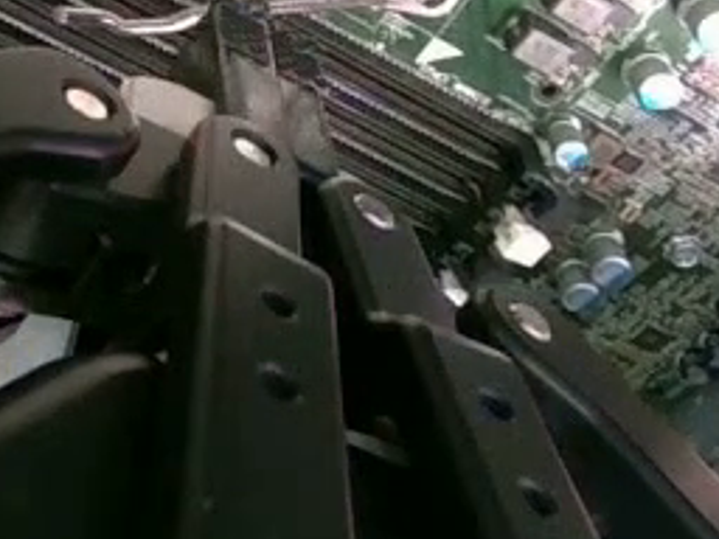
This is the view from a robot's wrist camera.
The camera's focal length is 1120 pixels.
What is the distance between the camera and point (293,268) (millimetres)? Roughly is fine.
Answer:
99 mm.
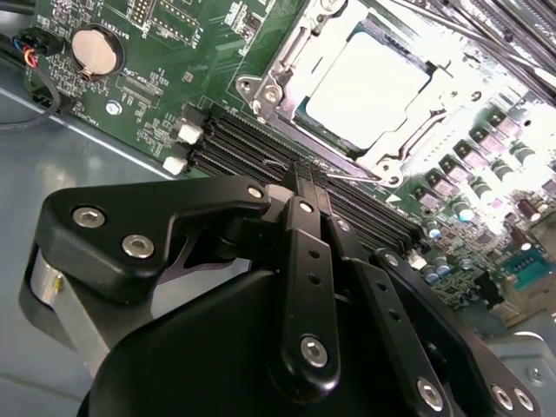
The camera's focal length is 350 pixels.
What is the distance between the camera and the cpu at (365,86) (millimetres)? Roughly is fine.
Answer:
155 mm.
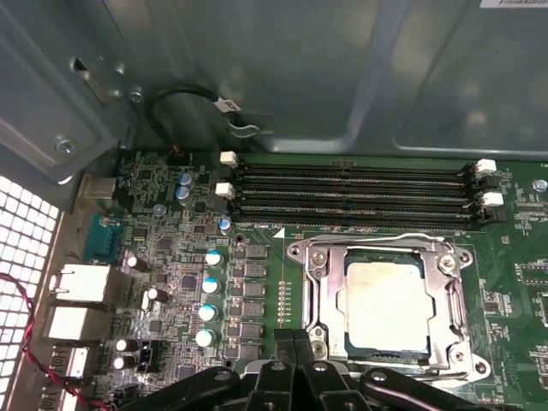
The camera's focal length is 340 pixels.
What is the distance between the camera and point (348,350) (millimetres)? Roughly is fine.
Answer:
168 mm.
